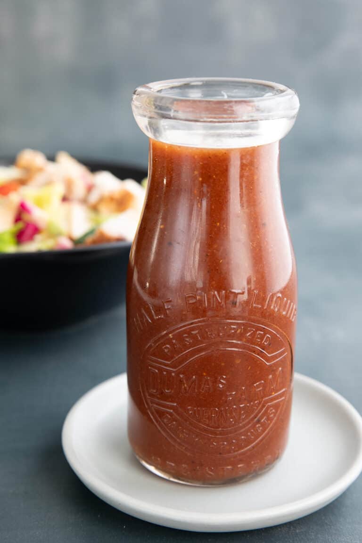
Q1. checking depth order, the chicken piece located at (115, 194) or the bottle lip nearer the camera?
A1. the bottle lip

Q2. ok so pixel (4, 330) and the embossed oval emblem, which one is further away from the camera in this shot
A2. pixel (4, 330)

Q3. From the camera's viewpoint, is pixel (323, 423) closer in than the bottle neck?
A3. no

